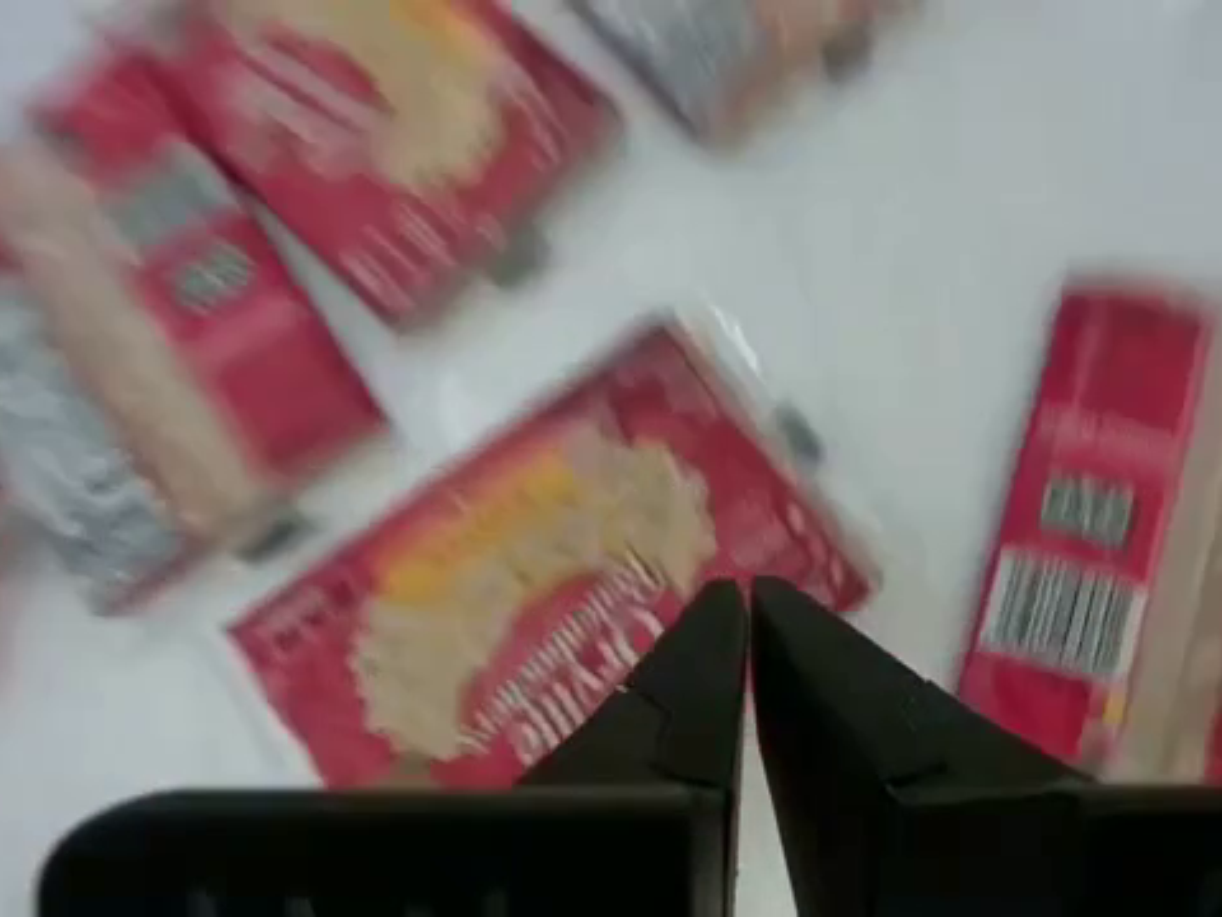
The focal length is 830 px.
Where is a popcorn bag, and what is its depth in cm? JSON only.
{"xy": [446, 648], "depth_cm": 23.4}
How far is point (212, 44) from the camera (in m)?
0.273
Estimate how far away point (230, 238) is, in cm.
25.9
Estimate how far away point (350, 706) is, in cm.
23.3
